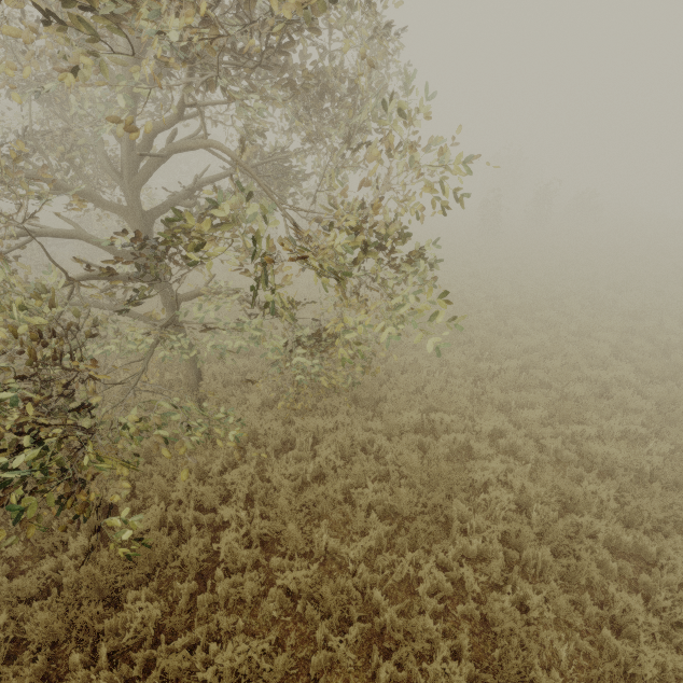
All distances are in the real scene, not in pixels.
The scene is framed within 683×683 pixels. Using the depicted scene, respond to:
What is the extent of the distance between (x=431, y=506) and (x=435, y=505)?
139 millimetres

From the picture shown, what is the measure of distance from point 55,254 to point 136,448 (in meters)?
17.5

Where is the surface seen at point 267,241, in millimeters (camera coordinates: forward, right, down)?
(2784, -596, -802)

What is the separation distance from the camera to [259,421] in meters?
7.90

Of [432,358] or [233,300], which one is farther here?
[432,358]

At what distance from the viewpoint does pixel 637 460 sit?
6.91 meters

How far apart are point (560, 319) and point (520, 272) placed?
630 centimetres

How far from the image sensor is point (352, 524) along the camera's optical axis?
5.69 metres

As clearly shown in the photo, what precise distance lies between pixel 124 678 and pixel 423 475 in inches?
195

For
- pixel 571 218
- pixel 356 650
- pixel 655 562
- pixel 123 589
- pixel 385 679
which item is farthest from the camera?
pixel 571 218

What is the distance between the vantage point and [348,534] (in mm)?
5861

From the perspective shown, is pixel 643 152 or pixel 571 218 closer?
pixel 571 218

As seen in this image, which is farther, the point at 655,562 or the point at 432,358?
the point at 432,358

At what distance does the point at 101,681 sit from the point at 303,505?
129 inches

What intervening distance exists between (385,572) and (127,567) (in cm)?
393

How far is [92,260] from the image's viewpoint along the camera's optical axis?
18847mm

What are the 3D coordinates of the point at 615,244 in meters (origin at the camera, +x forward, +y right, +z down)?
(23.69, 18.84, -6.68)

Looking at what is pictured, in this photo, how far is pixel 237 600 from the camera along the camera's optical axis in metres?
4.98

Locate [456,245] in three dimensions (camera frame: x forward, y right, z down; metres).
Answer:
(23.74, 7.90, -6.62)

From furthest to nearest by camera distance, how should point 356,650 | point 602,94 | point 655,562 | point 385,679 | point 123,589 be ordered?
point 602,94 → point 655,562 → point 123,589 → point 356,650 → point 385,679

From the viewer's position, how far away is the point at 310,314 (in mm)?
13157

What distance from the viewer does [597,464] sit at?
278 inches
